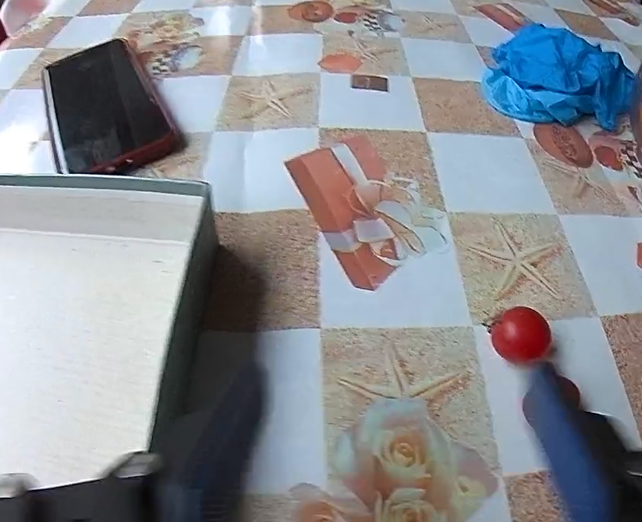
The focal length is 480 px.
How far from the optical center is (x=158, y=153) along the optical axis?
0.260 meters

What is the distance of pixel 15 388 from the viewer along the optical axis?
0.169 meters

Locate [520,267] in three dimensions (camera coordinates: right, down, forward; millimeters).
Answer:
(94, 3, 215)

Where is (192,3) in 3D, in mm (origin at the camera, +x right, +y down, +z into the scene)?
(-131, -242, 403)

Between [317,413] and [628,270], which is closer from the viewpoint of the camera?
[317,413]

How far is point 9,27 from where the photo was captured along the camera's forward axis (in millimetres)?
915

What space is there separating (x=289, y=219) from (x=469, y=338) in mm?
101

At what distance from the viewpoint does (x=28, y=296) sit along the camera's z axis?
19.7 cm

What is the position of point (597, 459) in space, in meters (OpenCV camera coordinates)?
(0.048, 0.037, 0.071)

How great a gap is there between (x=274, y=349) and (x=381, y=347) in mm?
43

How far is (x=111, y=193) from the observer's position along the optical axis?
0.202 metres

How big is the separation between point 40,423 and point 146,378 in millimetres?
51

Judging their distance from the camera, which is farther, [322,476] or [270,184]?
[270,184]

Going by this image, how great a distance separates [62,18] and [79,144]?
0.251 m

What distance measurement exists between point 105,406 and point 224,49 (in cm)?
27.7

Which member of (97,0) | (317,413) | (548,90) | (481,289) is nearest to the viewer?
(317,413)

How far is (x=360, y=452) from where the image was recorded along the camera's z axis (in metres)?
0.163

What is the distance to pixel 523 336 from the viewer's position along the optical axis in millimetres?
174

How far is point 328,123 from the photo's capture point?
11.01 inches

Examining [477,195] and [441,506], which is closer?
[441,506]

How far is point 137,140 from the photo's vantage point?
258 mm

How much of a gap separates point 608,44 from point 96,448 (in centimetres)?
53.4

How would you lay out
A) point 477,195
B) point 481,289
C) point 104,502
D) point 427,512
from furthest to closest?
point 477,195
point 481,289
point 427,512
point 104,502
